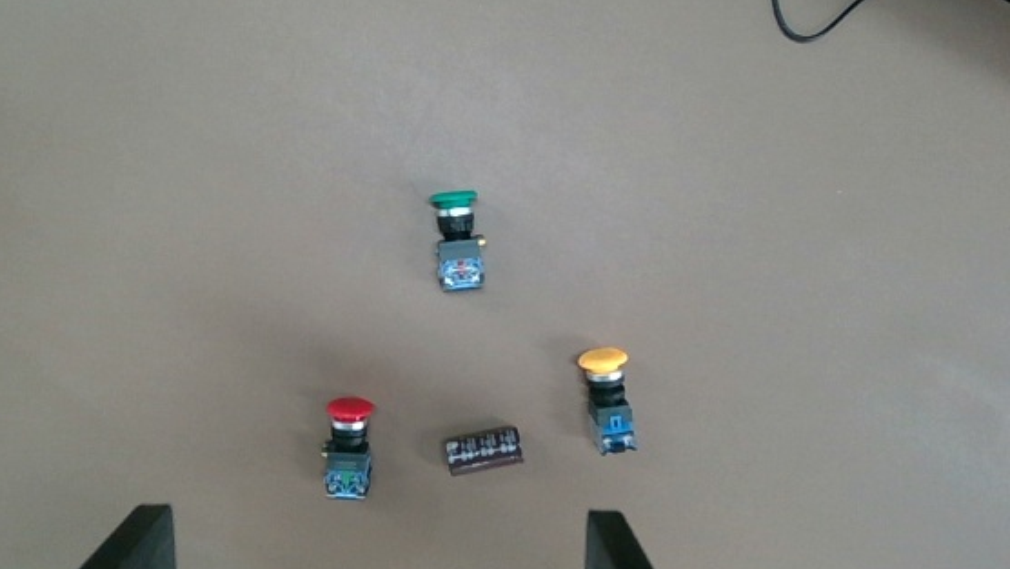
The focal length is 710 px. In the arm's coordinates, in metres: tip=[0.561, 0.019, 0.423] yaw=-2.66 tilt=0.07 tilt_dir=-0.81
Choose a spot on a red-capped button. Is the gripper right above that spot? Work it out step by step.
Red-capped button: pixel (349, 409)
Where the gripper would land: (426, 320)
Offset right in the image ≈ -0.062 m
Offset up in the image ≈ -0.068 m
Image right, in the arm's axes = (cos(yaw), sin(yaw)) = (cos(-2.66), sin(-2.66)) = (-0.886, -0.463)
Image up, in the arm's axes = (-sin(yaw), cos(yaw)) = (0.463, -0.886)
Move = offset right · image right + offset up · image up = -0.062 · (-0.886, -0.463) + (-0.068) · (0.463, -0.886) = (0.023, 0.089) m
Goal = tip + move = (0.561, 0.019) + (0.023, 0.089) = (0.584, 0.108) m
Distance to move = √(0.023² + 0.089²) = 0.092 m
Lined up (within 0.02 m)? 0.092 ≥ 0.02, so no
